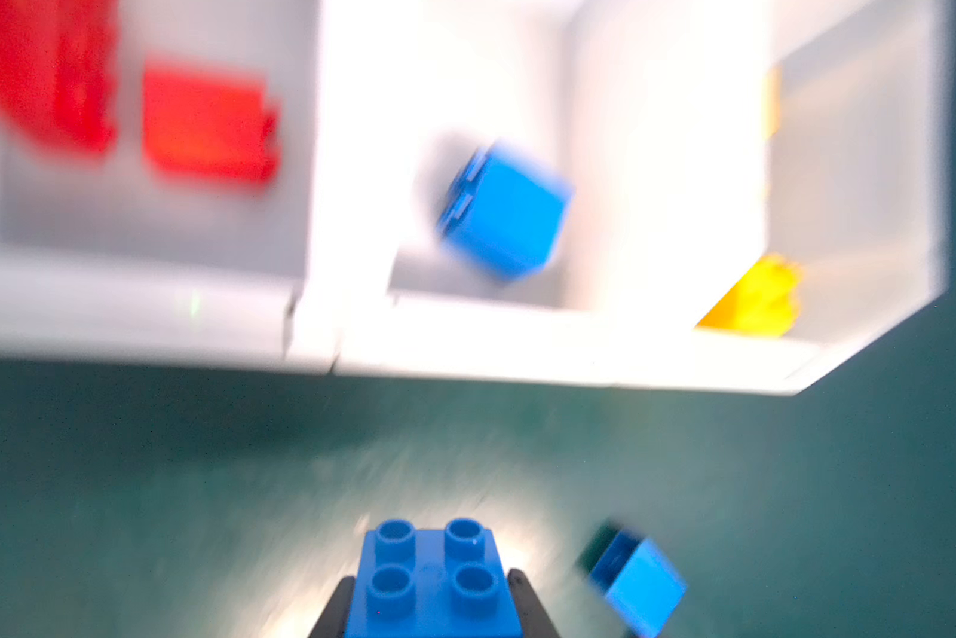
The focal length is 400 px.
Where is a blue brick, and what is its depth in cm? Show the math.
Location: (435, 625)
Edges: (352, 600), (512, 600)
Size in pixels = 512 - 352 = 160 px
True size ~ 3.1 cm
Depth = focal length * true size / size in pixels = 400 * 3.1 / 160 = 7.8 cm
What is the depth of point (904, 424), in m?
0.28
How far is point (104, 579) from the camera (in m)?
0.14
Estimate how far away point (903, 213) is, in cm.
17.0
